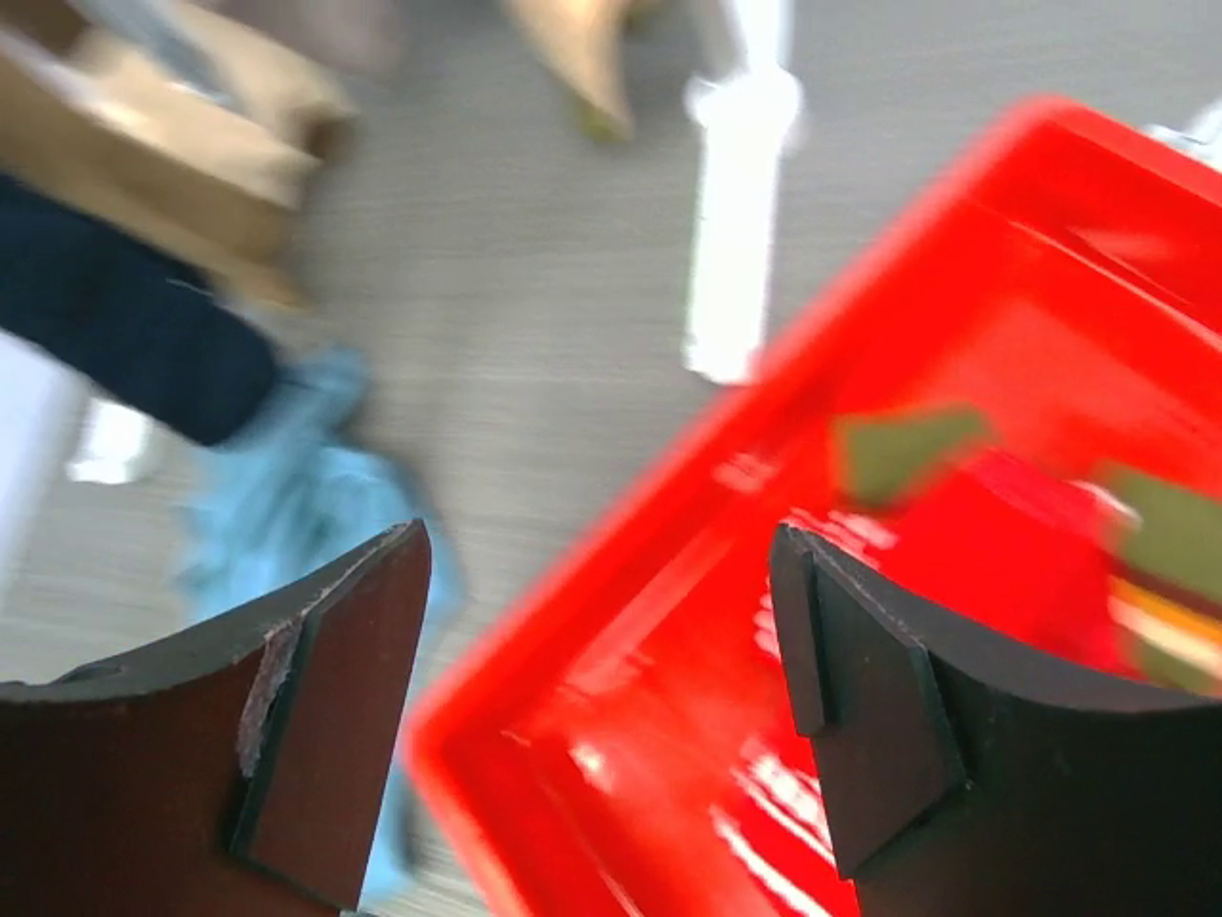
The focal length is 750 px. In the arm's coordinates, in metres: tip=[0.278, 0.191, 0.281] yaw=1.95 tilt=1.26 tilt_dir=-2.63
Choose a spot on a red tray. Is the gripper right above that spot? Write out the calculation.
Red tray: at (1041, 291)
Going straight down, the gripper lands at: (800, 662)
Error right in the image ≈ 0.141 m
Error up in the image ≈ 0.185 m
Image right, in the arm's axes = (cos(yaw), sin(yaw)) = (cos(1.95), sin(1.95)) = (-0.370, 0.929)
Image up, in the arm's axes = (-sin(yaw), cos(yaw)) = (-0.929, -0.370)
Move = error right * image right + error up * image up = 0.141 * (-0.370, 0.929) + 0.185 * (-0.929, -0.370) = (-0.224, 0.063) m
Goal = tip + move = (0.278, 0.191) + (-0.224, 0.063) = (0.054, 0.254) m
Distance to move = sqrt((-0.224)^2 + 0.063^2) = 0.233 m
Lined up (within 0.02 m)? 0.233 >= 0.02, so no
